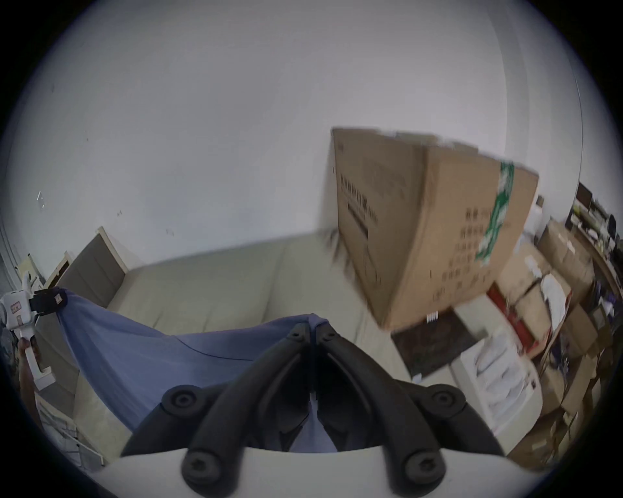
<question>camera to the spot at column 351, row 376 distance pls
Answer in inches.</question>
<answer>I'd say 2.4 in.</answer>
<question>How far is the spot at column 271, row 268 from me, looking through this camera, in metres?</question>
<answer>About 0.765 m.</answer>
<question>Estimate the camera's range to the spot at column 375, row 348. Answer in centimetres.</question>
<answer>45.7 cm from the camera.</answer>
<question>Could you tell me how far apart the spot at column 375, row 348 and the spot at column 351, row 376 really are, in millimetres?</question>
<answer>Estimated: 487 mm.</answer>
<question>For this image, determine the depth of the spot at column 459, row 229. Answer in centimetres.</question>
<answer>About 31.1 cm from the camera.</answer>
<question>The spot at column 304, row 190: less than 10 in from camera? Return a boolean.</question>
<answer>false</answer>
